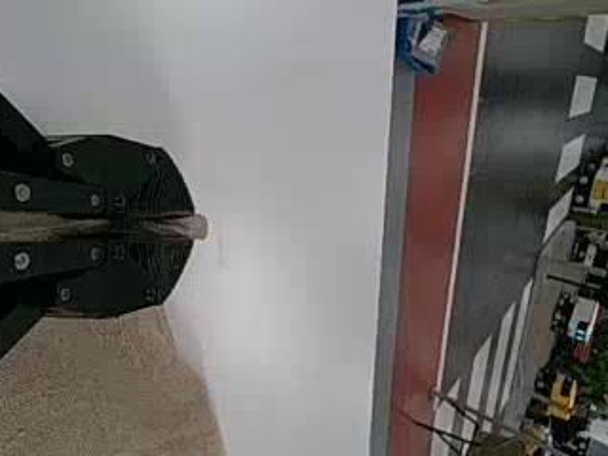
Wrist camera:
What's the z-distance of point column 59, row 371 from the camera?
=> 21.5 cm
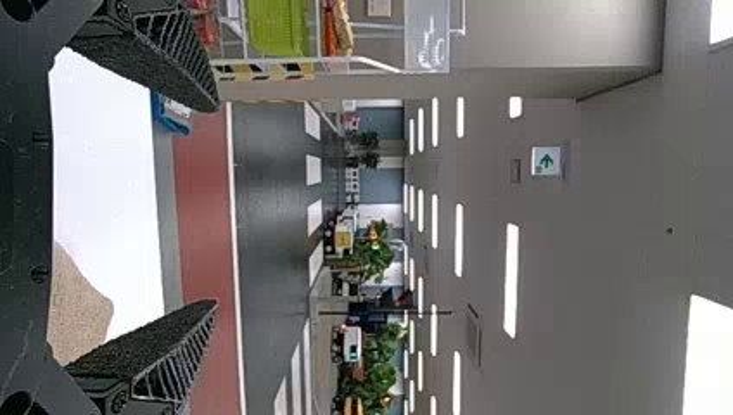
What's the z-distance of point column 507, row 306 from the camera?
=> 425.6 cm
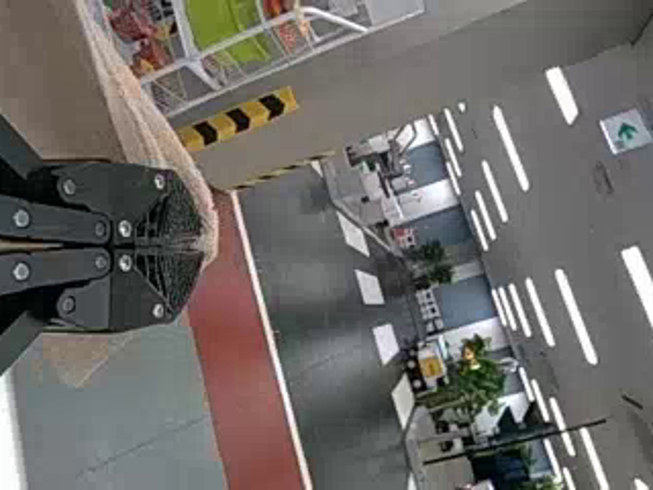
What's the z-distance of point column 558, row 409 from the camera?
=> 906.6 cm
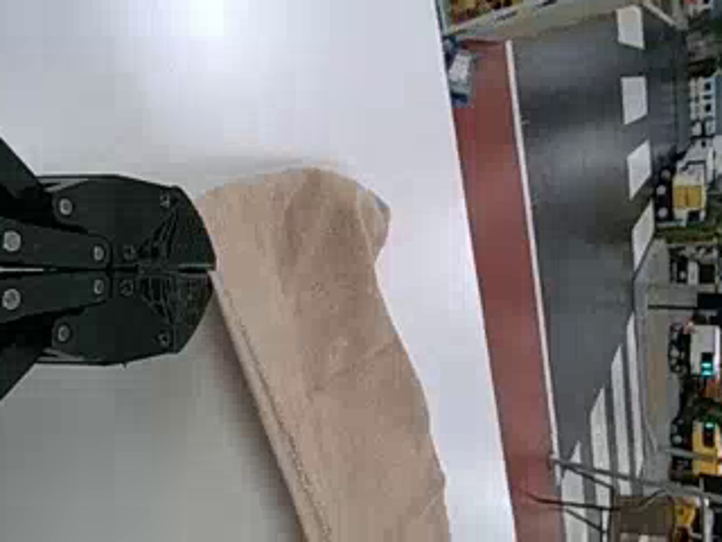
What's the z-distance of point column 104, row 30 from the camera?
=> 27.1 cm
